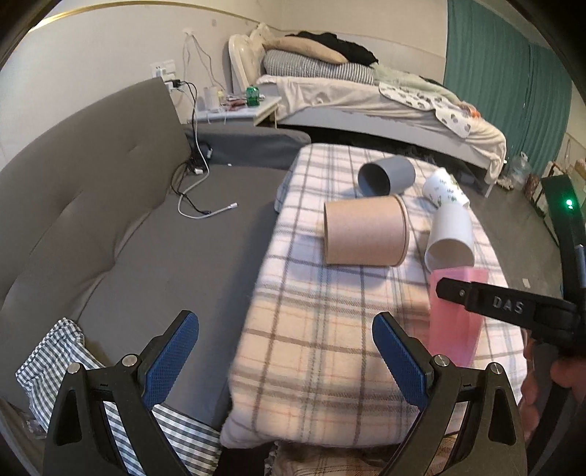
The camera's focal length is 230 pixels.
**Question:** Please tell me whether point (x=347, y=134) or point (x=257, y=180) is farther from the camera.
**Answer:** point (x=347, y=134)

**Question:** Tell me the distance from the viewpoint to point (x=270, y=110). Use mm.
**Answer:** 1105 millimetres

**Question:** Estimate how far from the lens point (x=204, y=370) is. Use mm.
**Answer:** 371 millimetres

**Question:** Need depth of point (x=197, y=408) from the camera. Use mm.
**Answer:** 319 millimetres

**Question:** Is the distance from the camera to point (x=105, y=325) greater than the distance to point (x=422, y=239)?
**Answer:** yes

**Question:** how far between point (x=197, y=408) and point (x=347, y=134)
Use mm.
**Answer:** 1950 millimetres

